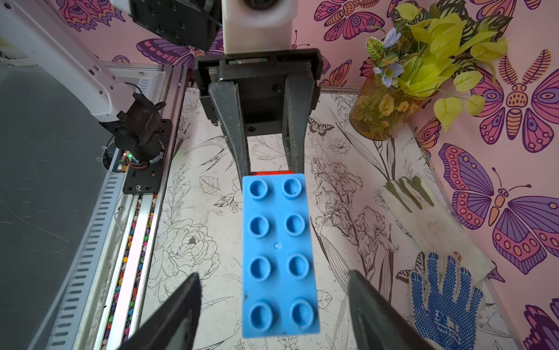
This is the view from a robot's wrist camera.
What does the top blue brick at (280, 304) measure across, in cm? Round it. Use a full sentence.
In reality, the top blue brick at (280, 304) is 3 centimeters wide.

